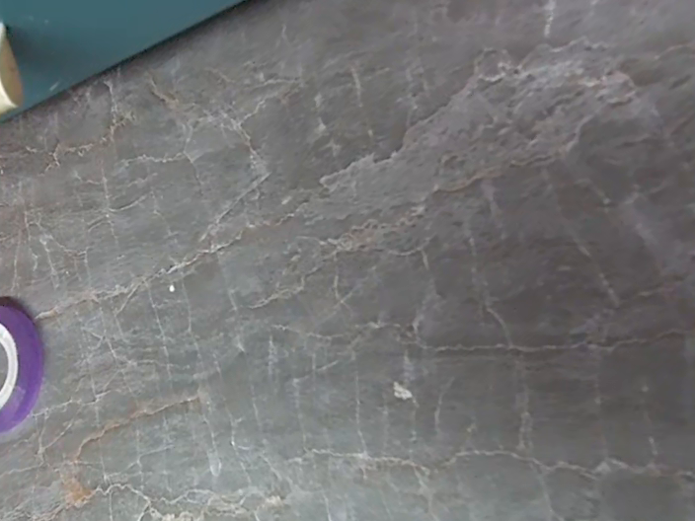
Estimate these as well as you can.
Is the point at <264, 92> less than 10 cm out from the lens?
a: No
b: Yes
a
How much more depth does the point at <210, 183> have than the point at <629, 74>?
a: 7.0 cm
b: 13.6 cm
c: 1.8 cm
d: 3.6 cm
d
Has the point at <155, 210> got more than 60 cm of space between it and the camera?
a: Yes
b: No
b
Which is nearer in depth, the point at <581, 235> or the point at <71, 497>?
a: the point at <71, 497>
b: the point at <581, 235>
b
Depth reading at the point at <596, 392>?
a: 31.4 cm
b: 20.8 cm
b
